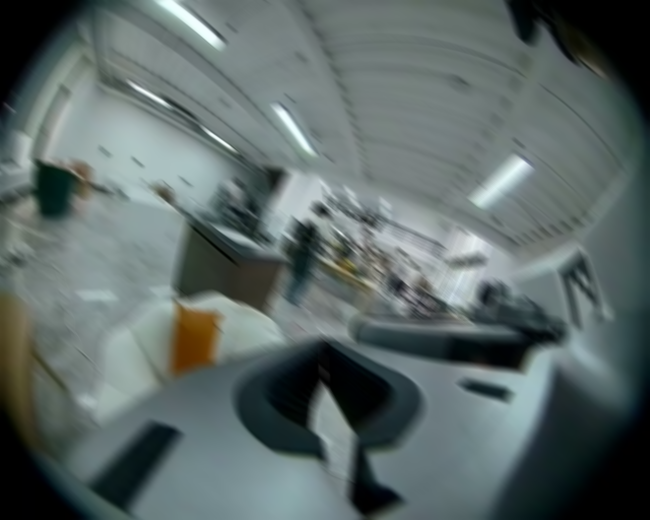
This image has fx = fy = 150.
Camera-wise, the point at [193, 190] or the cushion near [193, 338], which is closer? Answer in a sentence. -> Between the point at [193, 190] and the cushion near [193, 338], the one more in the foreground is the cushion near [193, 338].
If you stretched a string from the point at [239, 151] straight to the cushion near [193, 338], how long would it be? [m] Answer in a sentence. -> The distance separating the point at [239, 151] and the cushion near [193, 338] is roughly 5.72 m.
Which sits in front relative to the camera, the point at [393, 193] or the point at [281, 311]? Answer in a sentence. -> Checking the point at [393, 193] against the point at [281, 311], the one with less depth is the point at [281, 311].
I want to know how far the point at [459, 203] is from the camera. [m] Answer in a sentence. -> The photo places the point at [459, 203] at a depth of 2.38 m.
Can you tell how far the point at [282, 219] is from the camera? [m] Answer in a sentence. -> The distance from the camera to the point at [282, 219] is 3.99 m.
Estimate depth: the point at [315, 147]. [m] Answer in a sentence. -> In camera coordinates, the point at [315, 147] has a depth of 3.02 m.
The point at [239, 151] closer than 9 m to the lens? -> yep
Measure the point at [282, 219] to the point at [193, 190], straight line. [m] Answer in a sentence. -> The 3D distance between the point at [282, 219] and the point at [193, 190] comes to 3.19 m.
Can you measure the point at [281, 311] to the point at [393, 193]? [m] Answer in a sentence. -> From the point at [281, 311] to the point at [393, 193] it is 3.25 m.
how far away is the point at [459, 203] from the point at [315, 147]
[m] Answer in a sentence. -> Measured point to point, the point at [315, 147] and the point at [459, 203] are 3.30 m apart.
